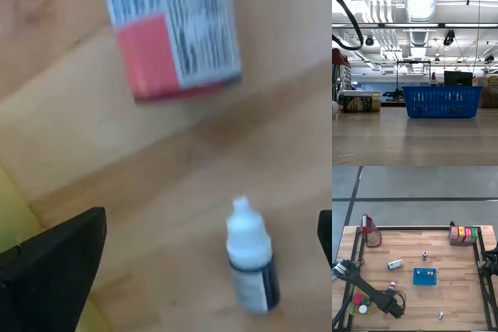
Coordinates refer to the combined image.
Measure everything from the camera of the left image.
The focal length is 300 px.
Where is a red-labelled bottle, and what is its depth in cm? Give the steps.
Location: (176, 41)
Edge pixels: (121, 52), (236, 36)
Size in the image = √((236 − 121)² + (52 − 36)²) = 116 px
True size ≈ 3.2 cm
Depth = focal length × true size / size in the image = 300 × 3.2 / 116 = 8.3 cm
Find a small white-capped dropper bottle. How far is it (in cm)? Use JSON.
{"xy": [250, 261], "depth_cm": 11.7}
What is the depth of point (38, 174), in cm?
14.0
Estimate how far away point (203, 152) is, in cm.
12.2
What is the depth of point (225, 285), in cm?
14.7
